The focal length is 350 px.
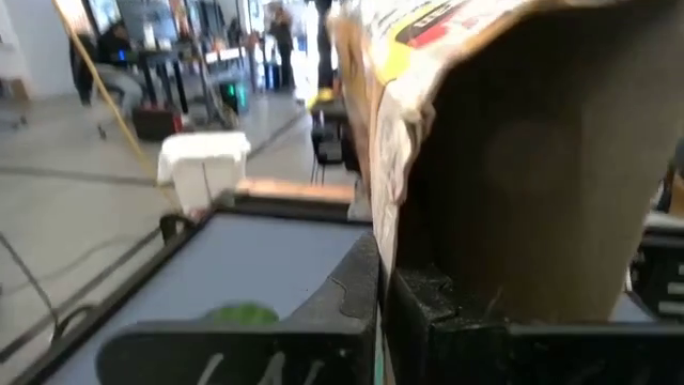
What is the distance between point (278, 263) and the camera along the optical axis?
0.582 metres

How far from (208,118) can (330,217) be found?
405.1 centimetres

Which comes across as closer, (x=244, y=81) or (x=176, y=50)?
(x=176, y=50)

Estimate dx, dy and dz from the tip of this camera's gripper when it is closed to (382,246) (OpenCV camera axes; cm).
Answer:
(0.0, -0.6, -1.6)

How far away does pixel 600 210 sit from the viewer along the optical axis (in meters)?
0.110

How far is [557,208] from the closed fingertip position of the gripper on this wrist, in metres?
0.065

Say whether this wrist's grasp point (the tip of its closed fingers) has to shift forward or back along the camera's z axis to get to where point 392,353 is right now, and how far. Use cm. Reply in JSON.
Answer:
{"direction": "back", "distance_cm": 2.6}

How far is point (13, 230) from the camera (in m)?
2.290

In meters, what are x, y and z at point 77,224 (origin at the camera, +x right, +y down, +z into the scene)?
(-1.840, 0.191, 2.356)

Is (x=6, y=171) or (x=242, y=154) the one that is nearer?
(x=242, y=154)

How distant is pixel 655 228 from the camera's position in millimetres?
656

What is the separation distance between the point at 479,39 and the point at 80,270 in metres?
2.419

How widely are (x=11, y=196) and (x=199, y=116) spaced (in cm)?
203.0

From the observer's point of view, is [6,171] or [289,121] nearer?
[6,171]

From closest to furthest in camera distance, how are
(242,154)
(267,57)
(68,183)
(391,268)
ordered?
(391,268), (242,154), (68,183), (267,57)

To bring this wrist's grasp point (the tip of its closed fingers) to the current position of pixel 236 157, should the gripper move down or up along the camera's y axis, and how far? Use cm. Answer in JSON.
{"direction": "up", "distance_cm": 22.6}

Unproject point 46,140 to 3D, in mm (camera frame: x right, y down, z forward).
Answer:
(-3490, -650, 4003)

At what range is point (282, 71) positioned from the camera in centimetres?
476.2

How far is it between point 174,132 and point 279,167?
1379 millimetres

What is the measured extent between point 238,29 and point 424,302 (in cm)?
503.0

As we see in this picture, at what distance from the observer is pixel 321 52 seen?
96.4 centimetres

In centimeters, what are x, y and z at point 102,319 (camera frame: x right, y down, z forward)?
(-32.7, 16.5, 46.1)

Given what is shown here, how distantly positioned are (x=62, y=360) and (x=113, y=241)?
82.13 inches

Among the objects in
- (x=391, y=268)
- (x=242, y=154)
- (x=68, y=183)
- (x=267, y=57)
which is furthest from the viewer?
(x=267, y=57)

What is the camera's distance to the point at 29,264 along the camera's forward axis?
1.963m

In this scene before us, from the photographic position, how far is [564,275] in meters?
0.118

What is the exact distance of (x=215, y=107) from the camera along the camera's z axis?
424.9cm
